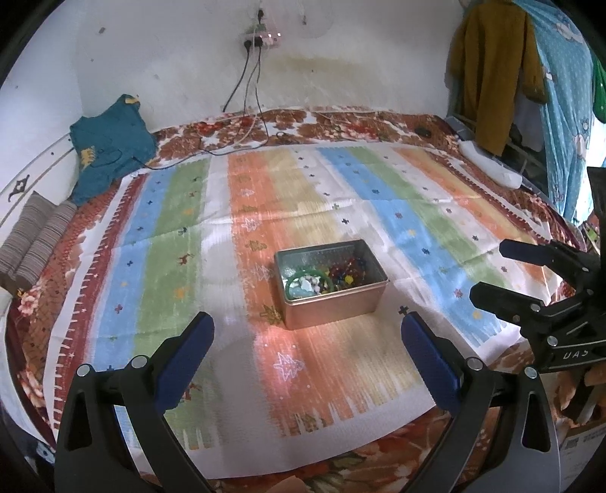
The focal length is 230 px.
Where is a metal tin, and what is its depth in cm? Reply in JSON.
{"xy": [325, 308], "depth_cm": 29.2}
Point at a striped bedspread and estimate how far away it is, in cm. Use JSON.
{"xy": [190, 237], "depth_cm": 42.7}
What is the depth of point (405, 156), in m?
0.82
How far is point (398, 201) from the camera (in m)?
0.56
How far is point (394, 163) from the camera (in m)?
0.76
